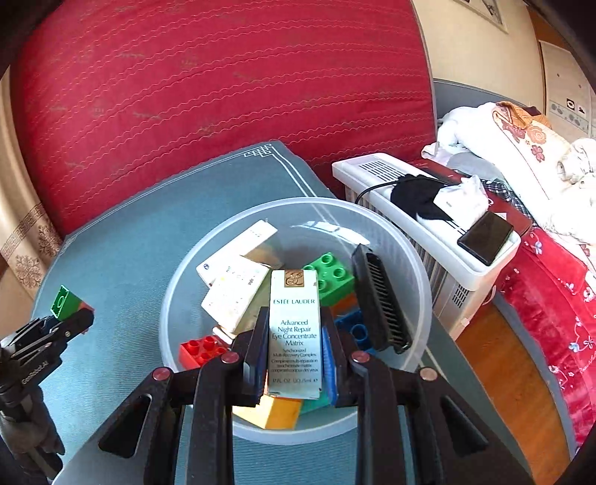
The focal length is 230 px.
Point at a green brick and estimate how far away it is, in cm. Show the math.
Position in the image: (336, 282)
Edge pixels: (317, 259), (342, 299)
Size in the image = sqrt((342 - 317)^2 + (299 - 259)^2) = 47 px
Physical size ≈ 3.5 cm
Distance = focal length * physical size / size in the image = 230 * 3.5 / 47 = 17.1 cm
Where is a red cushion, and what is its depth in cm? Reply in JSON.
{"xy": [127, 95], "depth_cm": 40.3}
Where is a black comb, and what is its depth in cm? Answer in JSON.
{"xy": [383, 319], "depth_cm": 13.2}
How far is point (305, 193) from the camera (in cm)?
33.2
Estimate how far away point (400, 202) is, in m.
0.442
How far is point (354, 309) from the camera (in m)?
0.172
